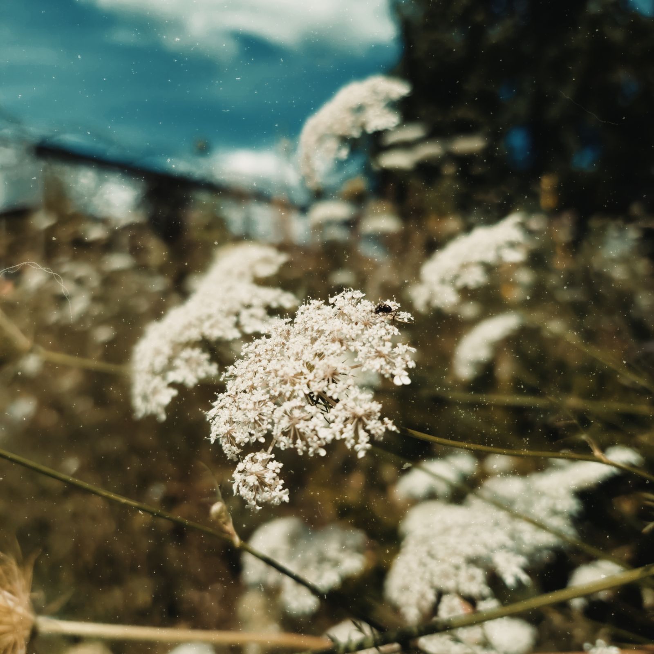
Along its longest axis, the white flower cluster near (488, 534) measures 9 centimeters.
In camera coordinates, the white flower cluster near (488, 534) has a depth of 22 centimeters.
